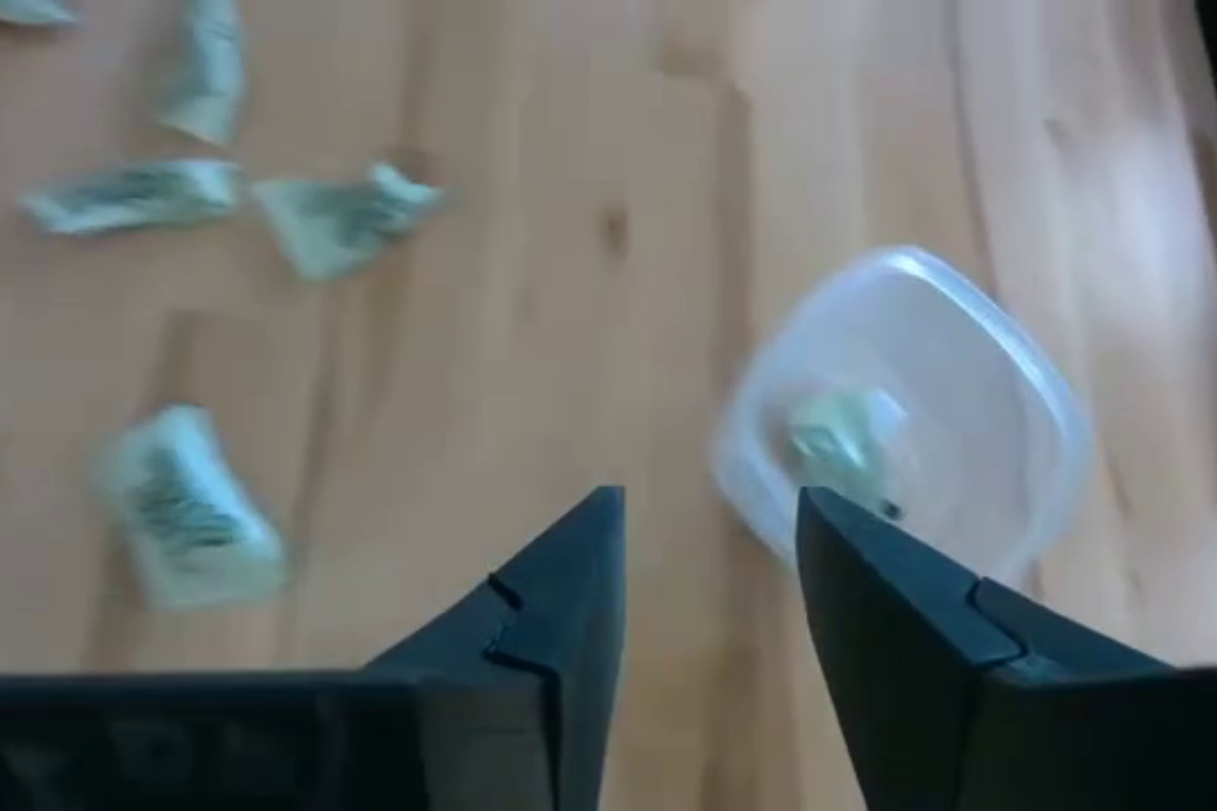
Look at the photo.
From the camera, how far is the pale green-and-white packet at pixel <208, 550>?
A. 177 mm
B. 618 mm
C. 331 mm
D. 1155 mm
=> A
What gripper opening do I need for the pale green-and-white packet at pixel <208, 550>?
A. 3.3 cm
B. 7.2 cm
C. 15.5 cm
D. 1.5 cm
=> A
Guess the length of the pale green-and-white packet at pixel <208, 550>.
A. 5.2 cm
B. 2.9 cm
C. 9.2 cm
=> A
